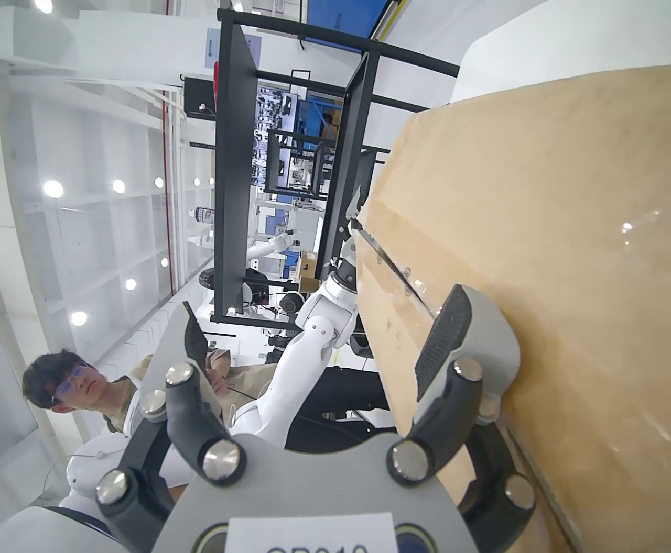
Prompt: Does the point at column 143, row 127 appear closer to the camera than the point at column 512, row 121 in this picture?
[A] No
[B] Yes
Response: A

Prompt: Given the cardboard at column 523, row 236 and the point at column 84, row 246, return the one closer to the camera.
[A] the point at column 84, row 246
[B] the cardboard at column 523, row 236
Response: B

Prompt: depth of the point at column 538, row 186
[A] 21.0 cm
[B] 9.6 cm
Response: B

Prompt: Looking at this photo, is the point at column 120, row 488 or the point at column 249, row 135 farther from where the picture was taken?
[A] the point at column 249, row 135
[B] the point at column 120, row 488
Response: A

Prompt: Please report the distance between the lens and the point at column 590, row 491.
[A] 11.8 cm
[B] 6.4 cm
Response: B

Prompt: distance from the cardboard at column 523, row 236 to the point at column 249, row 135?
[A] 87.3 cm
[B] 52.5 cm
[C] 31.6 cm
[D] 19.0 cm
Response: A

